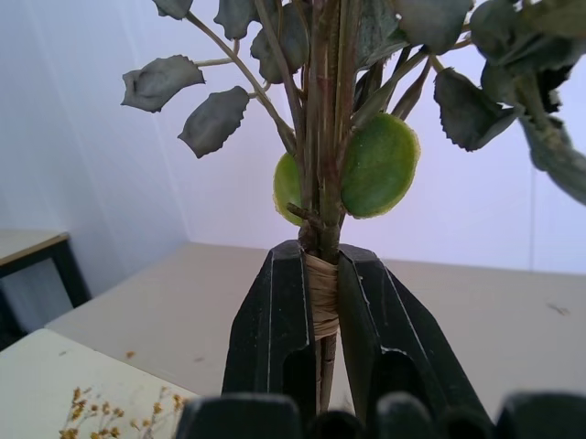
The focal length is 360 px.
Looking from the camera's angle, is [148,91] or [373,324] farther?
[148,91]

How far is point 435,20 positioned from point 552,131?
4.1cm

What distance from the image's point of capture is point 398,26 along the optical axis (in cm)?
8.4

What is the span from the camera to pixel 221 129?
0.12 meters

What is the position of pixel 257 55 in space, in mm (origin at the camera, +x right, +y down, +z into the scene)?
(-9, -48, 105)

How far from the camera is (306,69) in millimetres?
93

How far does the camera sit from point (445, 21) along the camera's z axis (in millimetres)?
82

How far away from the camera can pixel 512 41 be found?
0.272 feet

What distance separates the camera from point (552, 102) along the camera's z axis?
8.8 cm

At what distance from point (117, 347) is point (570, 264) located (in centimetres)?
68.6

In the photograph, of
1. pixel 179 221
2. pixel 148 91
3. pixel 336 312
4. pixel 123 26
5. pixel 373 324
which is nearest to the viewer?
pixel 373 324

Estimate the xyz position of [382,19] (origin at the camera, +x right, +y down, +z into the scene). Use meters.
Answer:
(0.022, -0.047, 0.085)

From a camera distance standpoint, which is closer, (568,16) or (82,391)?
(568,16)

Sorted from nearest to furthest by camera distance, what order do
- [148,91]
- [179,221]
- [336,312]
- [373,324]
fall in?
[373,324]
[336,312]
[148,91]
[179,221]

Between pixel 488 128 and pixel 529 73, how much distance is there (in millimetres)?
16

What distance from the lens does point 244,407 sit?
48 mm

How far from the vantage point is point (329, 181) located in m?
0.09

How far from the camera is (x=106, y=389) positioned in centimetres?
48.0

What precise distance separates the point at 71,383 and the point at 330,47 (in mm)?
594

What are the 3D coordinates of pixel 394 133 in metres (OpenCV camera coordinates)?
(0.028, -0.023, 0.096)

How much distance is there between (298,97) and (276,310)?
58 millimetres

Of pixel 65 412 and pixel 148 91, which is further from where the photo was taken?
pixel 65 412

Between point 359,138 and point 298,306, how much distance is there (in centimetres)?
5.2
